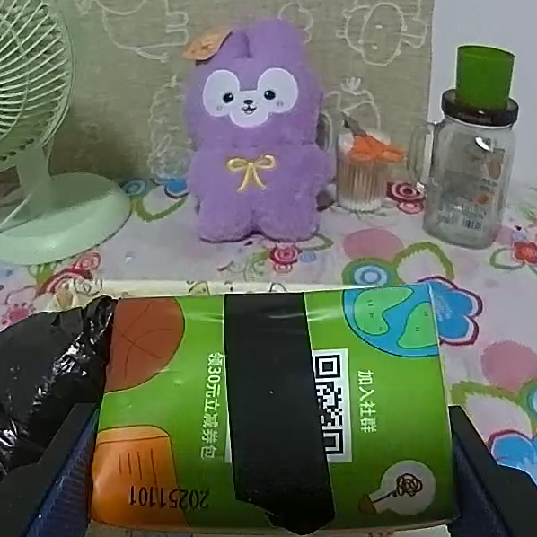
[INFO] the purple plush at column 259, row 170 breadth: 12 centimeters
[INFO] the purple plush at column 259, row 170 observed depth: 50 centimeters
